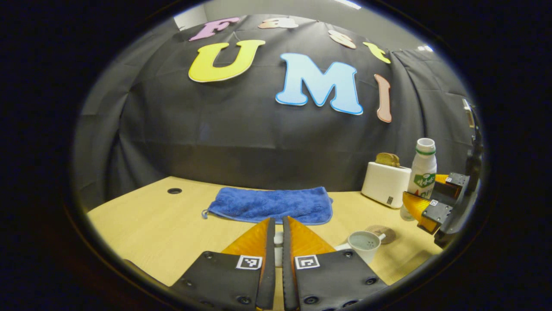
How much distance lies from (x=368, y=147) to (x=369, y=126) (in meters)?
0.123

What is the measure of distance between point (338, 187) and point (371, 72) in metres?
0.801

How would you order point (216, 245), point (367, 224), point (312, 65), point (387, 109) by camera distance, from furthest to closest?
point (387, 109) > point (312, 65) > point (367, 224) > point (216, 245)

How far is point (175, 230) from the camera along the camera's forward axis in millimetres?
212

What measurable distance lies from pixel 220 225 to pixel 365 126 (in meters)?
0.752

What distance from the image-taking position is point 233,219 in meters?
0.334

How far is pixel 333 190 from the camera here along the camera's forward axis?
2.119 feet

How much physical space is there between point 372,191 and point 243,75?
84.2 cm

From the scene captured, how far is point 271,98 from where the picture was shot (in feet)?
1.775

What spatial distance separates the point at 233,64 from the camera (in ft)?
1.506

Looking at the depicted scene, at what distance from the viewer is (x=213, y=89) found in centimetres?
49.6

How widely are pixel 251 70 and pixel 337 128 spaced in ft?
1.644

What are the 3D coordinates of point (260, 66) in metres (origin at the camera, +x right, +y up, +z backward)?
(-0.087, 0.485, -0.513)

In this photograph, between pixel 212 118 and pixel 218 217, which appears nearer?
pixel 218 217

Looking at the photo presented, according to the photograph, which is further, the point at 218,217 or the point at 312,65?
the point at 312,65

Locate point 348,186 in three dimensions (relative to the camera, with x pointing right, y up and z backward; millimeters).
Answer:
(361, -167, -650)

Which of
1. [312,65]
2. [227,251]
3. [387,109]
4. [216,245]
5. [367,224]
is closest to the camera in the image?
[227,251]

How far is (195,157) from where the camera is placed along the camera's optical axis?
1.813 ft

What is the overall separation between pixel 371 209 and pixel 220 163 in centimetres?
66.8

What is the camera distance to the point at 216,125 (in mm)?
535

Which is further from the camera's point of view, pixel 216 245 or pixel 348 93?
pixel 348 93

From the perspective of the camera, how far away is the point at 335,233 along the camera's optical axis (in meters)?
0.299

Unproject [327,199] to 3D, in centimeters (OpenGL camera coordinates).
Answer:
(17.2, -16.5, -45.4)
